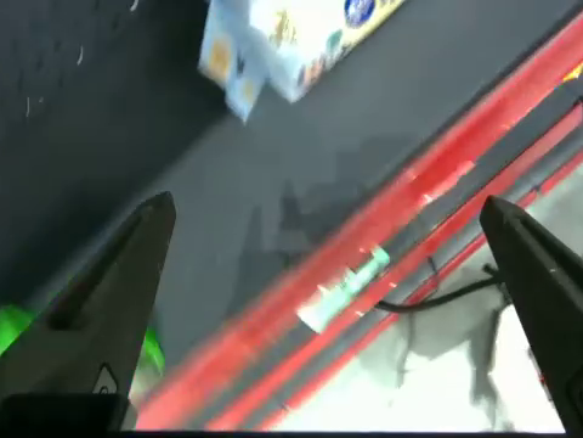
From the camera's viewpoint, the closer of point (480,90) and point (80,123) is point (480,90).
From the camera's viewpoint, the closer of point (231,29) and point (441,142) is point (231,29).
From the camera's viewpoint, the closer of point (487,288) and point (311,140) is point (311,140).
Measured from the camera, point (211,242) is 33 centimetres away.
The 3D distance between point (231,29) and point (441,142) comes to 17 centimetres.
